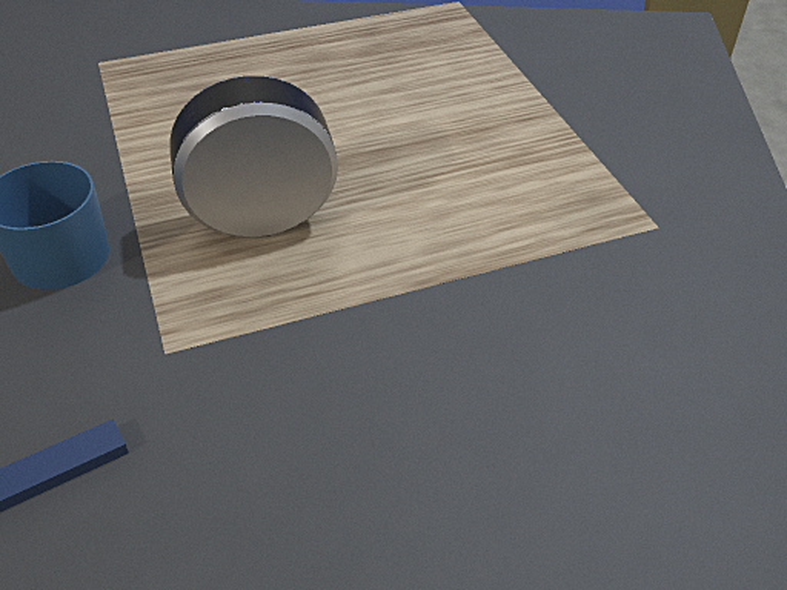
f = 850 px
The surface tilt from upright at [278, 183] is 0°.
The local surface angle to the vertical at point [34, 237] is 0°.
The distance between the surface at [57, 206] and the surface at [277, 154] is 133 mm.
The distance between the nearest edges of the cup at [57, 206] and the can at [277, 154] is 40 mm.
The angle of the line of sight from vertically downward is 44°.
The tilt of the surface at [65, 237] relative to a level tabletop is 89°.
